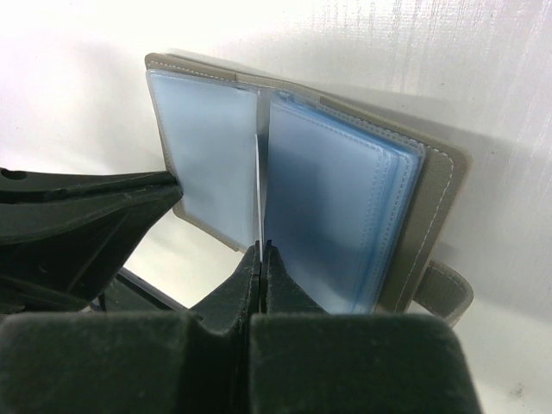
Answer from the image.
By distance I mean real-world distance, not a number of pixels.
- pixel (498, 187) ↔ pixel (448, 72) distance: 4.1 centimetres
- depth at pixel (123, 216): 18.0 centimetres
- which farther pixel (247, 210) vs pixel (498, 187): pixel (247, 210)
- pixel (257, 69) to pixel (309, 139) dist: 4.5 centimetres
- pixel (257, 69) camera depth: 14.6 centimetres
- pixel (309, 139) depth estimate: 12.5 centimetres
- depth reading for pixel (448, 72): 10.5 centimetres
